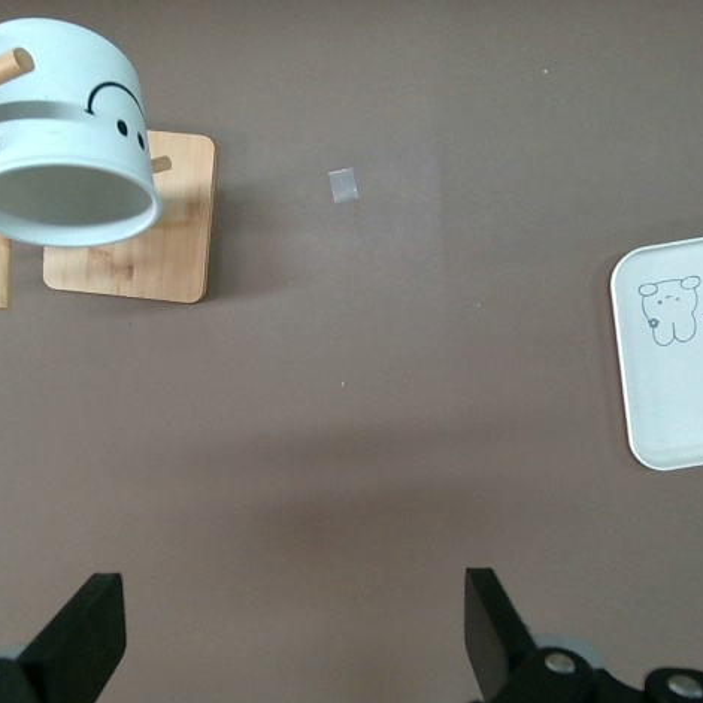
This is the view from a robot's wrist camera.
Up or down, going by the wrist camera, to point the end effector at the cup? up
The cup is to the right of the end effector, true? no
